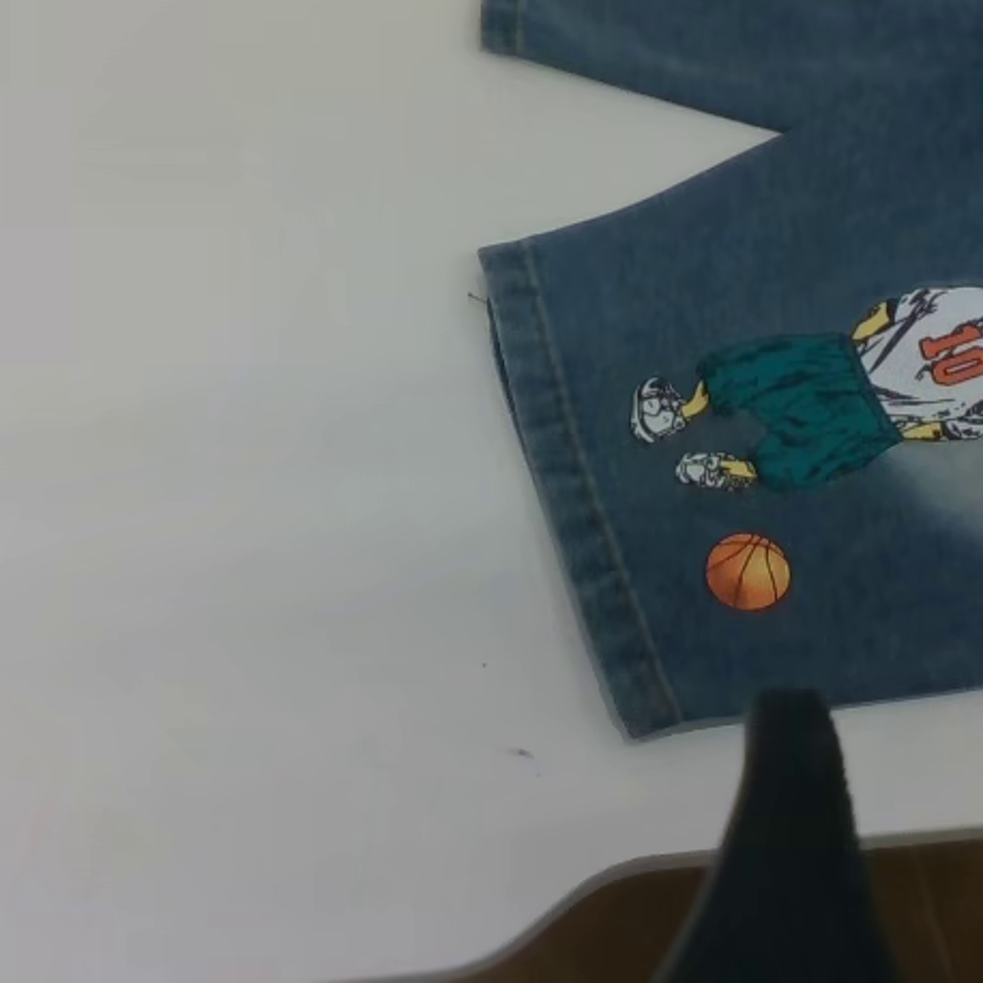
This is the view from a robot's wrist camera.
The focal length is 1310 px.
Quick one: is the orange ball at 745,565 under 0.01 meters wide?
nope
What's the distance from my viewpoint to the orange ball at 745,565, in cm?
approx. 42.5 centimeters
